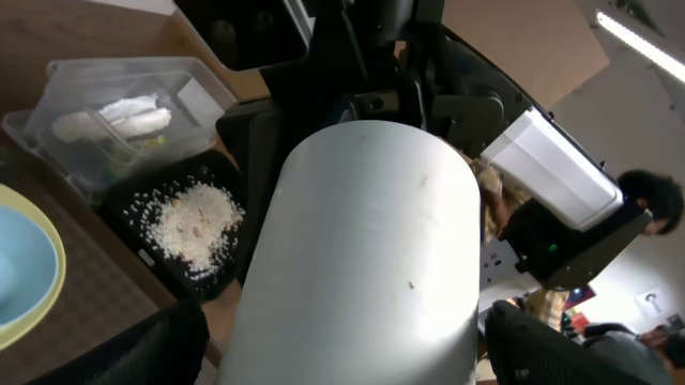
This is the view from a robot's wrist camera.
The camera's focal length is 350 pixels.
Give me the direct distance from the surface at (x=173, y=322) to the blue bowl located at (x=13, y=272).
Answer: 34.6 cm.
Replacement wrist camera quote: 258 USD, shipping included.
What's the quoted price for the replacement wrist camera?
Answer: The replacement wrist camera is quoted at 258 USD.
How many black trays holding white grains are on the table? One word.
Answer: One
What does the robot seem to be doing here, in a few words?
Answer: Holding a pale cylindrical object
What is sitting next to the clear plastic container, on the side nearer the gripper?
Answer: A black tray with white grains in it is next to the clear container.
